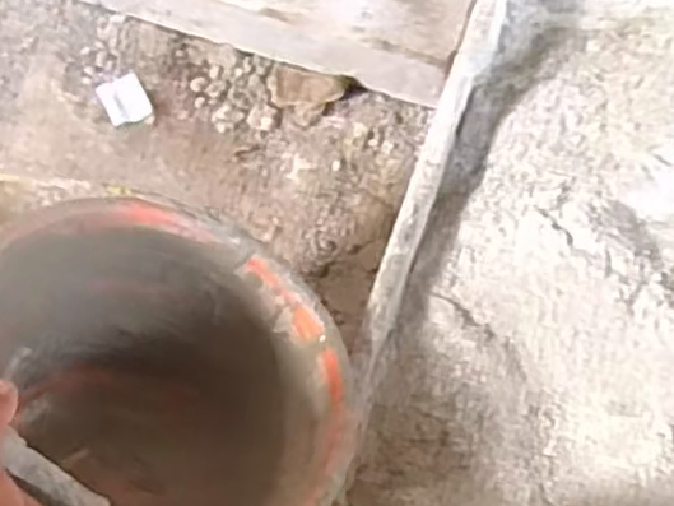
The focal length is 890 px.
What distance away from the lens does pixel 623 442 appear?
654 millimetres

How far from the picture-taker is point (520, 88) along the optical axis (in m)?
0.82

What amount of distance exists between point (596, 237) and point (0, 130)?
573mm

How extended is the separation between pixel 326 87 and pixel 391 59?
83 millimetres

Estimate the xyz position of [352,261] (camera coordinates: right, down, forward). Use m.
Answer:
(0.014, 0.008, 0.825)

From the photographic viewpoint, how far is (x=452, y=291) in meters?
0.72

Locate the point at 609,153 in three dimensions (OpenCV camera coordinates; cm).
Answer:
(22.7, -8.3, 74.5)

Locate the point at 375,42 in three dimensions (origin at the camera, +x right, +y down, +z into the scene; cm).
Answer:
(3.5, -19.3, 82.2)

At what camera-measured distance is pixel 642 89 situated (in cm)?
77.6

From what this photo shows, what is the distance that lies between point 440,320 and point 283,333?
127 millimetres

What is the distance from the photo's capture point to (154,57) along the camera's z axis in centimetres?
90.9

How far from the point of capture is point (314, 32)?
840mm

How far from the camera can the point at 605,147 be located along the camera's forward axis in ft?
2.46

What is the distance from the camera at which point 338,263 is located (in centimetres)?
82.4

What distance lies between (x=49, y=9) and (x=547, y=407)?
2.082 ft

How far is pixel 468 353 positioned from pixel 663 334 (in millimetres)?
144

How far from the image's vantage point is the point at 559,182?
2.434ft

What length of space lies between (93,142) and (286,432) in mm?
371
